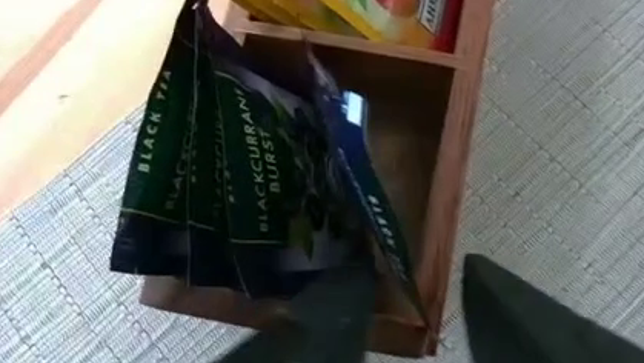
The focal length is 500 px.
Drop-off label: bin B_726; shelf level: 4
Estimate the camera's range to the spot at pixel (547, 43). around 19.1 cm
Is the dark sachets at (245, 174) nearer than 30 cm to the camera or not? Yes or no? yes
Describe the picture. A wooden box with compartments sits on a woven grey surface, holding dark blackcurrant tea sachets and some yellow and red packets, with blurry dark gripper fingers in front.
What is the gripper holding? It doesn't appear to be holding anything; its blurry dark fingers are spread apart over the box.
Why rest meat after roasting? Resting helps the meat keep its juices when it is sliced.
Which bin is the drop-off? Bin B_726
